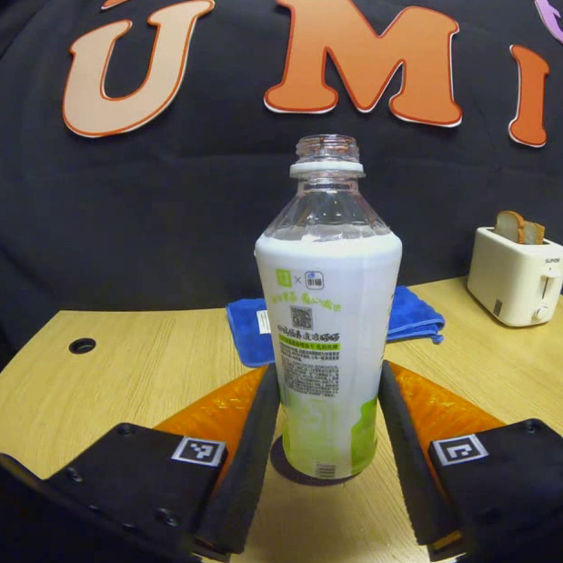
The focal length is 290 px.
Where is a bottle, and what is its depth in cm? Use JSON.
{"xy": [328, 312], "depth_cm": 10.0}
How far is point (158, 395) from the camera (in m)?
0.28
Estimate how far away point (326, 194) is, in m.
0.11
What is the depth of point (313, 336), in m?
0.10
